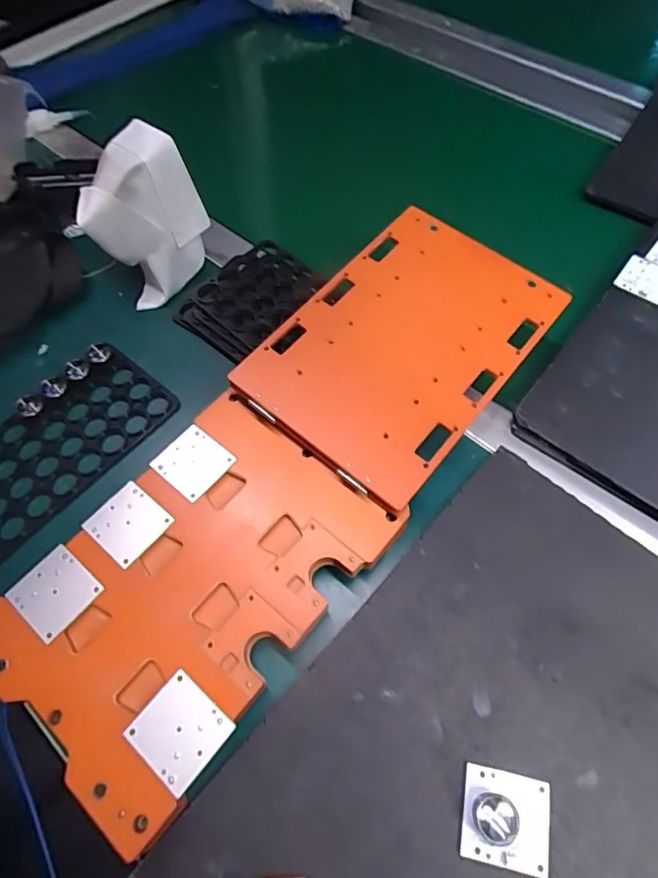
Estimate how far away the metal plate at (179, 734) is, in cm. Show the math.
Endpoints: (212, 701), (149, 769)
Physical size ≈ 5.2 cm
Size in pixels = √((212 − 149)² + (769 − 701)²) = 93 px
Focal length ≈ 500 px
Distance = focal length × physical size ÷ size in pixels = 500 × 5.2 ÷ 93 = 28.0 cm
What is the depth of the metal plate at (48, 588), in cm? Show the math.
Endpoints: (25, 621), (83, 566)
Physical size ≈ 5.1 cm
Size in pixels = √((83 − 25)² + (621 − 566)²) = 80 px
Distance = focal length × physical size ÷ size in pixels = 500 × 5.1 ÷ 80 = 31.9 cm
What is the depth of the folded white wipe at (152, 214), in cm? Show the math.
Endpoints: (102, 150), (193, 278)
Physical size ≈ 14.0 cm
Size in pixels = √((193 − 102)² + (278 − 150)²) = 157 px
Distance = focal length × physical size ÷ size in pixels = 500 × 14.0 ÷ 157 = 44.6 cm
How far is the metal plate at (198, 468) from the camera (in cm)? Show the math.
Endpoints: (214, 439), (170, 485)
Physical size ≈ 4.6 cm
Size in pixels = √((214 − 170)² + (485 − 439)²) = 64 px
Distance = focal length × physical size ÷ size in pixels = 500 × 4.6 ÷ 64 = 35.9 cm
